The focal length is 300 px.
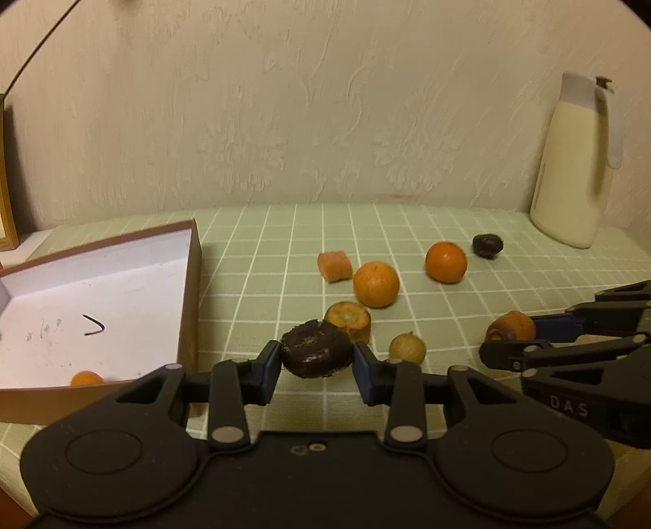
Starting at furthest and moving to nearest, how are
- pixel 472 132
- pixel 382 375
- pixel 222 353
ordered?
pixel 472 132 → pixel 222 353 → pixel 382 375

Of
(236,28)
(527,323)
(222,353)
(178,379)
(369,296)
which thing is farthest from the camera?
(236,28)

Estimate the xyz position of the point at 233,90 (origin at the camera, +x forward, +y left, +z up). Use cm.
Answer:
(36.6, 12.6, 26.7)

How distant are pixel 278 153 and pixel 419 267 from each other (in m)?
0.268

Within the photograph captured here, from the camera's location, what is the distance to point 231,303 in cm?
26.5

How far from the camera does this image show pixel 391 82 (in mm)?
362

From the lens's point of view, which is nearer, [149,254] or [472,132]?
[149,254]

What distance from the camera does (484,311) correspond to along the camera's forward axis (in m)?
0.250

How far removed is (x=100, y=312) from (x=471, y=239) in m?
0.440

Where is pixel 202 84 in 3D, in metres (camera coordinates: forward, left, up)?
(0.355, 0.174, 0.281)

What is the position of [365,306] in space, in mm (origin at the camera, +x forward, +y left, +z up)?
(260, -38, -26)

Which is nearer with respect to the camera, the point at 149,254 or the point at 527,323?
the point at 527,323

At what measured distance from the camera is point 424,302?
0.263 meters

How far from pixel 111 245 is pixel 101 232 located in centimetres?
14.1

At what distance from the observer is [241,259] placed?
32.3 centimetres

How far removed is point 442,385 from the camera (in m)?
0.093

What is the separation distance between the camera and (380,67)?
1.148 ft

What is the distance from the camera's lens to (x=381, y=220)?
39.5cm

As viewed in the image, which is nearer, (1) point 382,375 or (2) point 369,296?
(1) point 382,375

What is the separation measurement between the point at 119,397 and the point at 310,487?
6.0 cm

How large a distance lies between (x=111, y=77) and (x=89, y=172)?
18.0 cm

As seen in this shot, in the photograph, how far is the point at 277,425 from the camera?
169 mm

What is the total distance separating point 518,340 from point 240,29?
476mm
